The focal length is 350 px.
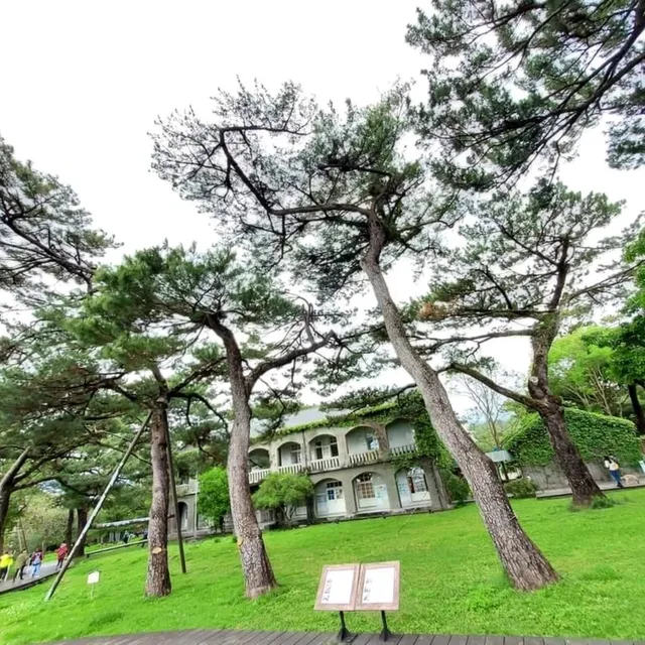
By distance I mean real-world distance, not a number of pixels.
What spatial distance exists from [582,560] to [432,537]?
184 inches

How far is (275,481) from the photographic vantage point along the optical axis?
62.3 feet

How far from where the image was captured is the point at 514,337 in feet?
29.0

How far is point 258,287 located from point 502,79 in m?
5.48

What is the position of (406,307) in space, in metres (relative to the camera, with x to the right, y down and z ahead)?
(2.19, -0.38, 9.15)

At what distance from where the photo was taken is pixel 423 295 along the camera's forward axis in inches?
356

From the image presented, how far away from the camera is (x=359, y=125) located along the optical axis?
6.93 metres

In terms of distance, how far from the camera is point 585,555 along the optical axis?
503 centimetres

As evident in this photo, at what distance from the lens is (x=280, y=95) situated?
6.10 metres

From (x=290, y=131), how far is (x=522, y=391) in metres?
22.7

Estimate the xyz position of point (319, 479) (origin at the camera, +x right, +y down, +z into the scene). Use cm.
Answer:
(-15, 924, 2069)

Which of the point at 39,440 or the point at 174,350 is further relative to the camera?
the point at 39,440

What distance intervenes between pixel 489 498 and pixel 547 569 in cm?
89

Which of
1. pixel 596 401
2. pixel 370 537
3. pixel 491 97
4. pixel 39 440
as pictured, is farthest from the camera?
pixel 596 401

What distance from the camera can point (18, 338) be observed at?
9.23 meters

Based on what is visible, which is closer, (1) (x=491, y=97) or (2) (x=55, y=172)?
(1) (x=491, y=97)

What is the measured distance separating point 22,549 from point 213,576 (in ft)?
117

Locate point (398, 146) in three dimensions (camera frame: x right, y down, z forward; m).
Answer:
(1.60, -3.69, 7.36)

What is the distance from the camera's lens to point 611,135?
600 centimetres

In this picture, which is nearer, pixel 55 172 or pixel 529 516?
pixel 55 172

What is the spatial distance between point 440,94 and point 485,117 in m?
0.82

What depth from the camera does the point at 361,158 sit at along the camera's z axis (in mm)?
7234

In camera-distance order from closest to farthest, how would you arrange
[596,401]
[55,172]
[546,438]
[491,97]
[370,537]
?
1. [491,97]
2. [55,172]
3. [370,537]
4. [546,438]
5. [596,401]
